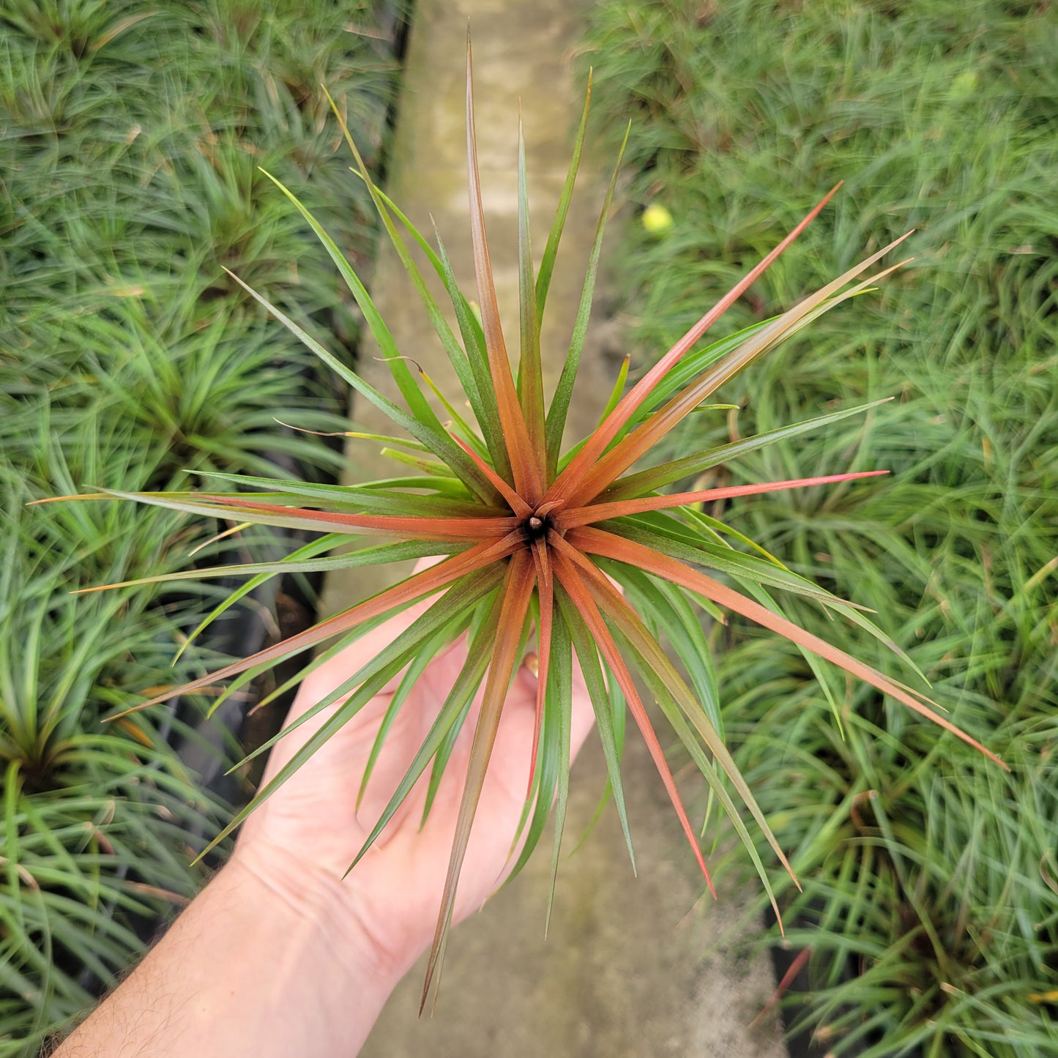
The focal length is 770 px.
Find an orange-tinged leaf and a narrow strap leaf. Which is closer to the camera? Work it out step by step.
Orange-tinged leaf: pixel (756, 615), depth ≈ 19.5 cm
Narrow strap leaf: pixel (492, 318), depth ≈ 21.7 cm
Compare the depths: 19.5 < 21.7
Answer: orange-tinged leaf
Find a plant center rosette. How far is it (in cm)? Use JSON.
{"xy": [535, 539], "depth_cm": 24.4}
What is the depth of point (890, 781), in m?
0.35
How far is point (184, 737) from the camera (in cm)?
34.7
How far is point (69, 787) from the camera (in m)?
0.32
